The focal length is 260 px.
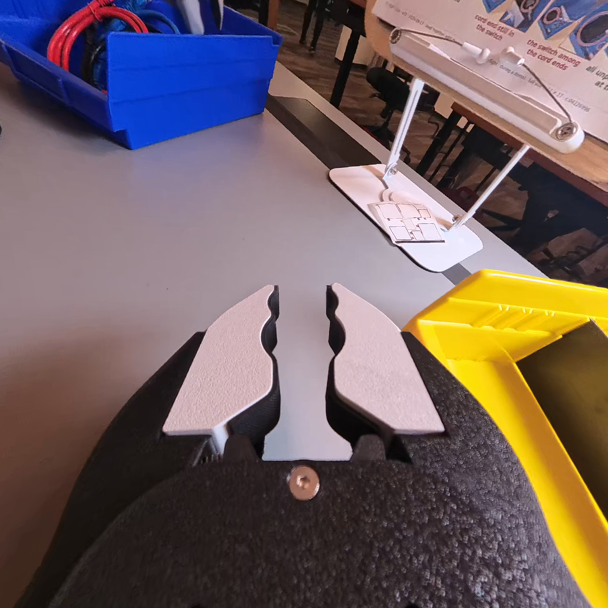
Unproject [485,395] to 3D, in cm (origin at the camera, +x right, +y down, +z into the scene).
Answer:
(16.3, 8.2, 22.9)

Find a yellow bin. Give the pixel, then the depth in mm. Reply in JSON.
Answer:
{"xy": [493, 345], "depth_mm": 228}

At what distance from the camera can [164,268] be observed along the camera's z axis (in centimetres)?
21.8

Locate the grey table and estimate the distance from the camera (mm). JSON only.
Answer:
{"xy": [164, 230], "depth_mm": 242}

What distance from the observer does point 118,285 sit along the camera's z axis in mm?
198

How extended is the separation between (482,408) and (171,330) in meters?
0.19

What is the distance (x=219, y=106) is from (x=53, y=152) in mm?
212

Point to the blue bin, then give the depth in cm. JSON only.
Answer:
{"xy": [184, 82], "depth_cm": 29.4}

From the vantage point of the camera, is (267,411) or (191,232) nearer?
(267,411)

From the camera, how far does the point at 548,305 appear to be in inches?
7.42

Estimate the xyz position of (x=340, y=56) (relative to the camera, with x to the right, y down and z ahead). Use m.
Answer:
(0.595, -3.994, 4.112)

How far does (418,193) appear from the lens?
426 millimetres

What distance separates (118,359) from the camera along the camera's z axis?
169mm

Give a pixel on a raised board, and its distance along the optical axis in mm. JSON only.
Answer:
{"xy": [493, 59], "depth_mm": 233}

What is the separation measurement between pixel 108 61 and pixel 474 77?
326 mm

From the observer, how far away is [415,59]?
0.26m

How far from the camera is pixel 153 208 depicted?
0.833ft

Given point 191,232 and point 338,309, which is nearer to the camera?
point 338,309

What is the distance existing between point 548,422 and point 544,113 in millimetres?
264

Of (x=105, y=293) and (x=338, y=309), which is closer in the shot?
(x=338, y=309)

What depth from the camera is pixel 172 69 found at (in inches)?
10.81
